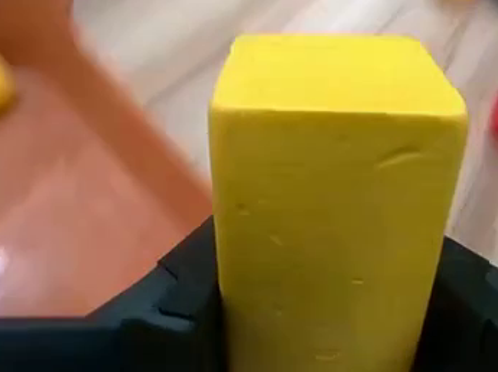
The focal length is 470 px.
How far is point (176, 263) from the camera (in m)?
0.073
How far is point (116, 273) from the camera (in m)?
0.238
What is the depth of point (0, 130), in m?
0.235
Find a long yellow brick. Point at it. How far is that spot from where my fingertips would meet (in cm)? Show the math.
Where the fingertips would meet: pixel (306, 226), depth ≈ 11.0 cm
Long yellow brick: pixel (334, 205), depth ≈ 5.1 cm
Forward = object depth - fingertip depth = 5.1 - 11.0 = -5.9 cm
Right of the fingertips ≈ -0.2 cm
Down from the fingertips ≈ -1.2 cm
Total distance = sqrt(forward^2 + right^2 + down^2) = sqrt((-5.9)^2 + (-0.2)^2 + (-1.2)^2) = 6.0 cm
